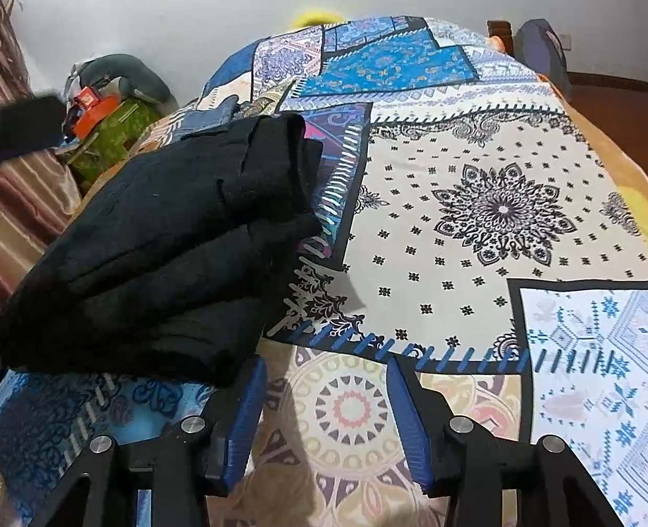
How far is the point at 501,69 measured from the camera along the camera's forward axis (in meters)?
0.328

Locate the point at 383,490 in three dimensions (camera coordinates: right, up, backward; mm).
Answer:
(23, -85, -98)

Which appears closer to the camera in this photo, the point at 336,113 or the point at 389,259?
the point at 389,259

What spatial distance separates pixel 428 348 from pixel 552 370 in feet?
0.225

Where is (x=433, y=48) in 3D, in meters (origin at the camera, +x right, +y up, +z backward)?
(0.176, 0.354, -0.415)

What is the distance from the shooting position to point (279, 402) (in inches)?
4.84

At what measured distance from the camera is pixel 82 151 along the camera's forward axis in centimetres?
128.0

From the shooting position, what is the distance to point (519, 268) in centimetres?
17.0

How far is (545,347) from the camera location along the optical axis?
13.3 centimetres

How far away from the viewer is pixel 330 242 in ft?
0.635

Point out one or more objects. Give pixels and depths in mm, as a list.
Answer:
- patchwork bedspread (489, 212): 207 mm

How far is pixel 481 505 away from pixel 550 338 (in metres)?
0.128

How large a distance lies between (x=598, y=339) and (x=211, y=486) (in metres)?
0.192

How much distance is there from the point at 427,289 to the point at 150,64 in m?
1.935

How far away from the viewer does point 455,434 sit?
0.218 ft

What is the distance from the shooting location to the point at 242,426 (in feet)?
0.252

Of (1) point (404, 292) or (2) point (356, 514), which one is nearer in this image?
(2) point (356, 514)

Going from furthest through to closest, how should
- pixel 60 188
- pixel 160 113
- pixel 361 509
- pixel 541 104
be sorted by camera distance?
1. pixel 160 113
2. pixel 60 188
3. pixel 541 104
4. pixel 361 509
